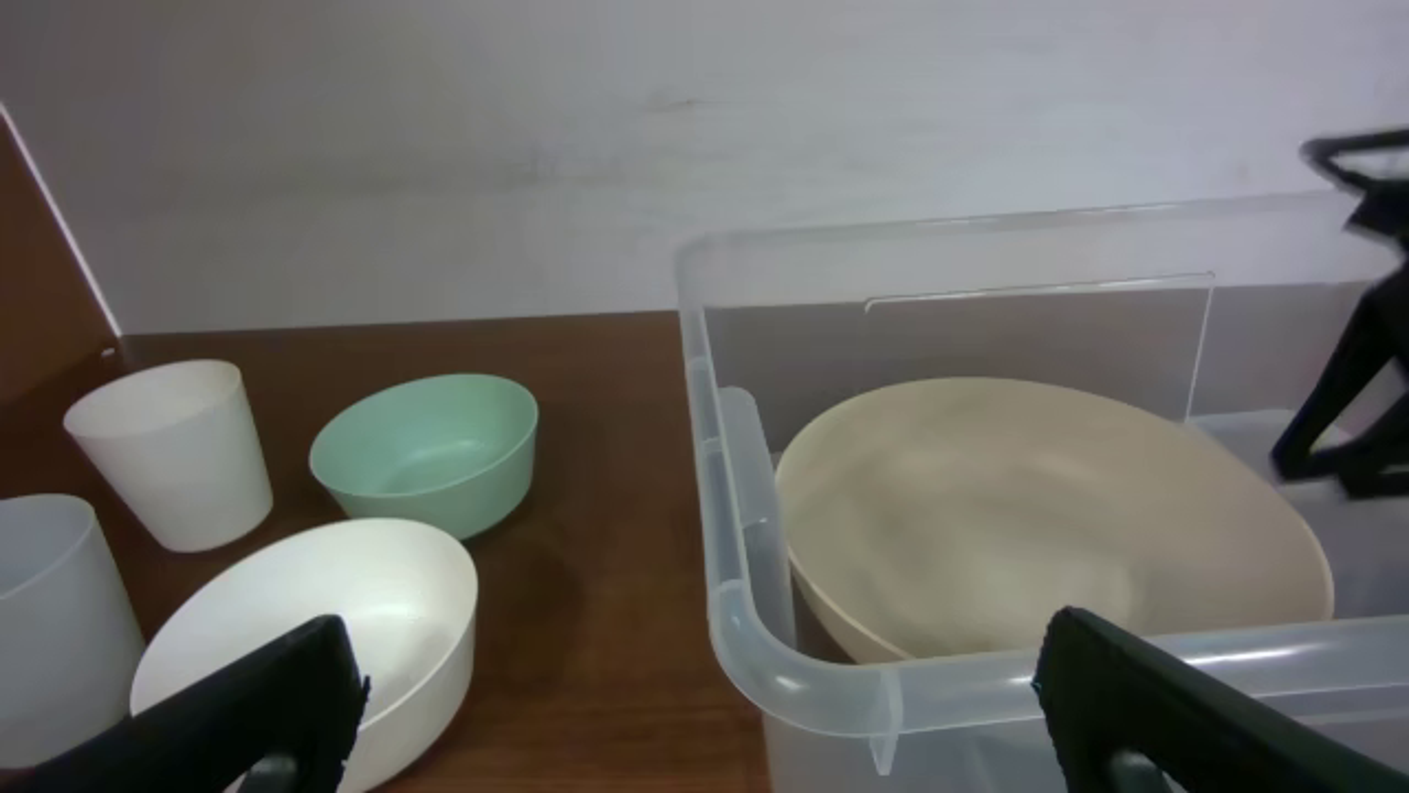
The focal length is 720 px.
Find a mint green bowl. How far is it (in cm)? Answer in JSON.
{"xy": [423, 454], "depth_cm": 43.1}
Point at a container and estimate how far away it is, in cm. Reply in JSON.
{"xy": [1161, 307], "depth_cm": 38.6}
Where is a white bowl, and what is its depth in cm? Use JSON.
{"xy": [379, 571], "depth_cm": 31.5}
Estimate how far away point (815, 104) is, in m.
0.55
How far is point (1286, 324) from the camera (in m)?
0.39
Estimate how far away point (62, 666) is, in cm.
25.8
